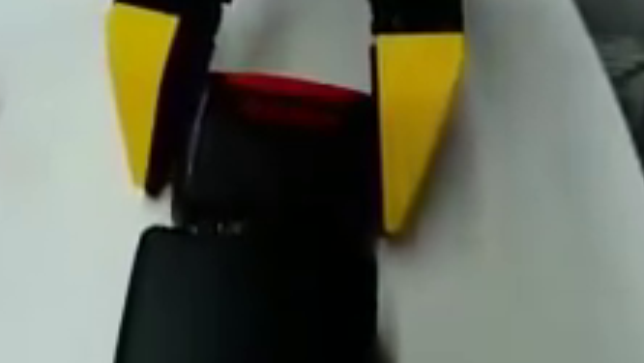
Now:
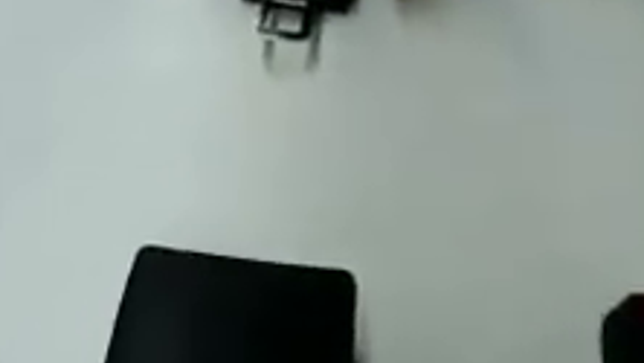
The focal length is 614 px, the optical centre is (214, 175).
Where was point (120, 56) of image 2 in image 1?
out of view
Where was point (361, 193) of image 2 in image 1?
[59, 3]
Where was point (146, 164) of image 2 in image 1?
out of view
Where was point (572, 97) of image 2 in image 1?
out of view
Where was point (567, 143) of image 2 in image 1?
out of view
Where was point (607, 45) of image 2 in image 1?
out of view
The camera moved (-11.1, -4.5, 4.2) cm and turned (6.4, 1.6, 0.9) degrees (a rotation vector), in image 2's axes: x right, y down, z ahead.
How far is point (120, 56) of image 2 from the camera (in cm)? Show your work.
Same point in image 1: out of view, so can't triangulate
Estimated depth ≈ 23.4 cm
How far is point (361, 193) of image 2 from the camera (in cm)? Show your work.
Same point in image 1: (59, 3)
Lens distortion: too large to triangulate
Estimated depth ≈ 18.5 cm
